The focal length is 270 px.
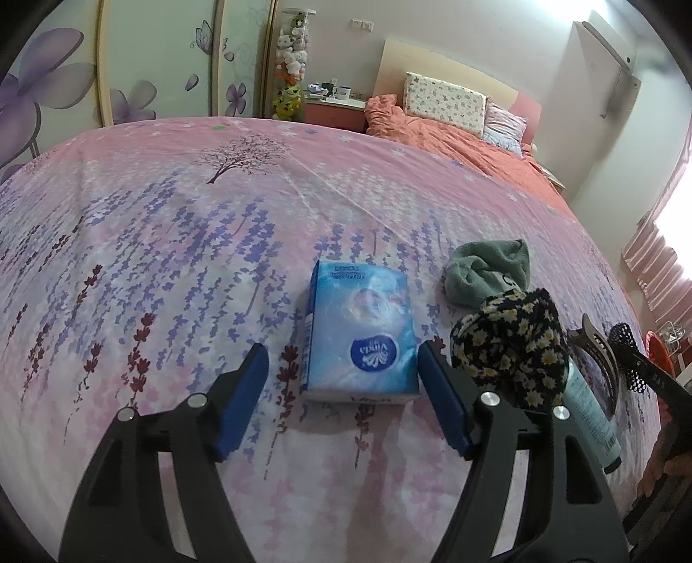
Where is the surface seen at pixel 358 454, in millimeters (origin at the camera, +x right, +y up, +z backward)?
(6, -78, -103)

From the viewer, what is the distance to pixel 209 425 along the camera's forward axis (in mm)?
63

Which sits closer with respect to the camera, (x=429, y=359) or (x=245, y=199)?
(x=429, y=359)

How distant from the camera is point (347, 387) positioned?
0.102 m

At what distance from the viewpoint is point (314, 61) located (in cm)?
150.8

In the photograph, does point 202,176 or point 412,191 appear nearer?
point 202,176

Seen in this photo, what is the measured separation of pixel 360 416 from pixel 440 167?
1.074ft

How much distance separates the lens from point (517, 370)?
11.6 cm

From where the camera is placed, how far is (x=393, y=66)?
4.804 feet

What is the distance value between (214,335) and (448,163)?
14.48 inches

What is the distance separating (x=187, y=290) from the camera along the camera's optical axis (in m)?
0.139

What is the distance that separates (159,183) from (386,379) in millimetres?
263

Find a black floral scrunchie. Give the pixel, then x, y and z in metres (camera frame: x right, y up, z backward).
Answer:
[510, 347], at (0.086, -0.034, -0.115)

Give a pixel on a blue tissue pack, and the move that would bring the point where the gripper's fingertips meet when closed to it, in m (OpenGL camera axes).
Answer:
[361,338], offset (0.008, 0.010, 0.015)

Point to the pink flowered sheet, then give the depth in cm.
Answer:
(173, 243), 15.9 cm

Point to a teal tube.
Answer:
[592, 416]

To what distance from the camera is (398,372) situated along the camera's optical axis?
10.9cm

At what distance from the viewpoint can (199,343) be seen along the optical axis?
121mm

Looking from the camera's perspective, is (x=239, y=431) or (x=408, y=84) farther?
(x=408, y=84)

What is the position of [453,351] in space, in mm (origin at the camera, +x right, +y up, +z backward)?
(56, -35, -124)

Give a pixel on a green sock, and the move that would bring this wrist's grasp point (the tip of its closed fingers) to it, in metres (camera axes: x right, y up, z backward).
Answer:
(488,271), offset (0.108, 0.043, -0.047)

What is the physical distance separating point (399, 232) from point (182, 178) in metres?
0.213
